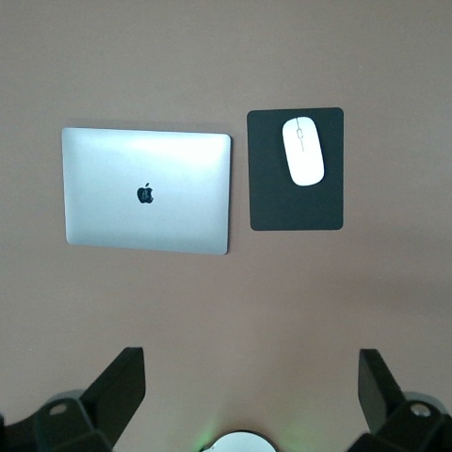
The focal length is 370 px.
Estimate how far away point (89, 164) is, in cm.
65.2
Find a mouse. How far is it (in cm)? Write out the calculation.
Pixel: (301, 138)
Endpoints: (297, 118), (309, 184)
Span in pixels = sqrt((309 - 297)**2 + (184 - 118)**2) = 67 px
Physical span ~ 11.2 cm
Distance from the camera = focal length * physical span / span in pixels = 370 * 11.2 / 67 = 61.9 cm
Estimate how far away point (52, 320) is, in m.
0.713
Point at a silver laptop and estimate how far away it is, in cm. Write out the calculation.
Pixel: (144, 190)
Endpoints: (64, 187), (228, 194)
Span in pixels = sqrt((228 - 64)**2 + (194 - 187)**2) = 164 px
Physical span ~ 30.6 cm
Distance from the camera = focal length * physical span / span in pixels = 370 * 30.6 / 164 = 69.0 cm
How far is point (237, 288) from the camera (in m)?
0.678
